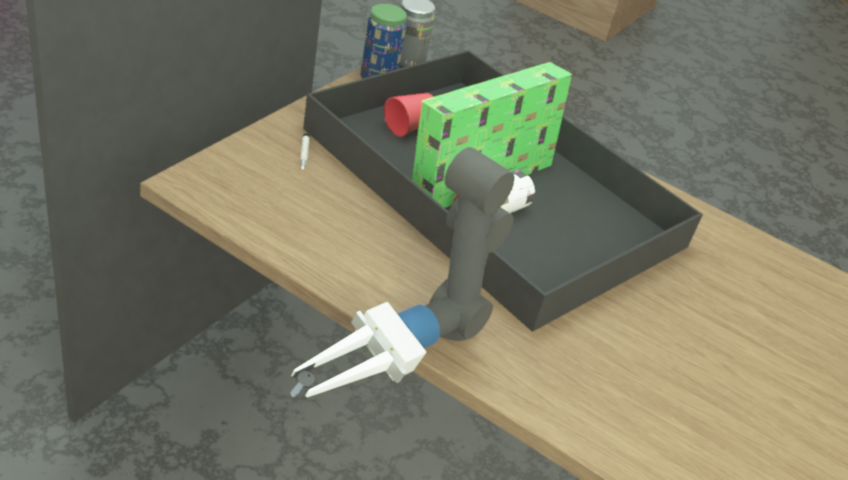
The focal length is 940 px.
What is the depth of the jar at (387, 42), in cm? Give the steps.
True size ≈ 7.4 cm
Edge pixels: (365, 39), (402, 45)
Apparent size = √((402 − 365)² + (45 − 39)²) = 37 px
Depth = focal length × true size / apparent size = 940 × 7.4 / 37 = 188.0 cm
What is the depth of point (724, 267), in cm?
161.9
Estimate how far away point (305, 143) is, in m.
1.67
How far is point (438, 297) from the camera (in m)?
1.30
